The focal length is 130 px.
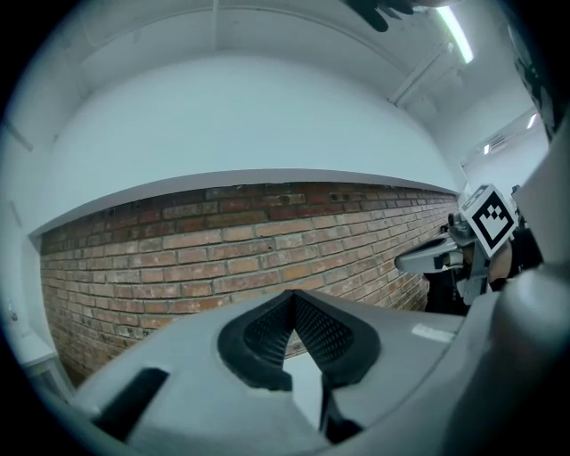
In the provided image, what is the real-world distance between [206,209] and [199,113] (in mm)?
402

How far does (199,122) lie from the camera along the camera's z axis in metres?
0.378

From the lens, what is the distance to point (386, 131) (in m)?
0.708

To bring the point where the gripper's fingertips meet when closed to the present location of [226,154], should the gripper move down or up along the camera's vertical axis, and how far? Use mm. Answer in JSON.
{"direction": "up", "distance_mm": 280}

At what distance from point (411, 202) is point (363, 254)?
2.265 ft

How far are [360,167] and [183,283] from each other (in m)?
0.827

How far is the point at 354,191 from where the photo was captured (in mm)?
656

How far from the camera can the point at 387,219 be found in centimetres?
68.3

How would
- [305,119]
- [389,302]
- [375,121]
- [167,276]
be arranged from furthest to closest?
1. [375,121]
2. [389,302]
3. [305,119]
4. [167,276]

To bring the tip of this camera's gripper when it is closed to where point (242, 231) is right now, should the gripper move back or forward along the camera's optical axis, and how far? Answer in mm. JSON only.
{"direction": "forward", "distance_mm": 366}

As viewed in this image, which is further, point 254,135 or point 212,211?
point 212,211

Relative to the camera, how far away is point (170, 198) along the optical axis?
427 mm

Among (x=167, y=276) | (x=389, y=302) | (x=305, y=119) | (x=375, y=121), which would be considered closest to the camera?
(x=167, y=276)

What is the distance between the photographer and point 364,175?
53.3 cm

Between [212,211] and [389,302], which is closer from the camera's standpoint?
[212,211]

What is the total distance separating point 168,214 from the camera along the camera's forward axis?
414mm

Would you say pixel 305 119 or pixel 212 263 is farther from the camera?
pixel 305 119

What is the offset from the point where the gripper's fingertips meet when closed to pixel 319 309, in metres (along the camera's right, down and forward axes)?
(0.012, 0.001, -0.033)

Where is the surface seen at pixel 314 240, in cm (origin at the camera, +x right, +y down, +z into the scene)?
(10.8, 5.9, 53.8)

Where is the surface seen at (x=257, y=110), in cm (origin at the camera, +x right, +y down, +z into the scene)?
(-12.8, -48.1, 45.3)

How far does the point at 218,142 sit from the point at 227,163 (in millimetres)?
102

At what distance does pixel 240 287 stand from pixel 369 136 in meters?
0.962

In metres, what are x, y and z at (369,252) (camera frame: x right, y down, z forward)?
(0.394, 0.131, 0.591)

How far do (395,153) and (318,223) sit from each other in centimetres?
71.8

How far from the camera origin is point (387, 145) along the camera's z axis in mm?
646

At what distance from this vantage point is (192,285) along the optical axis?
15.12 inches

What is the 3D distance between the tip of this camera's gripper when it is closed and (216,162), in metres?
0.421
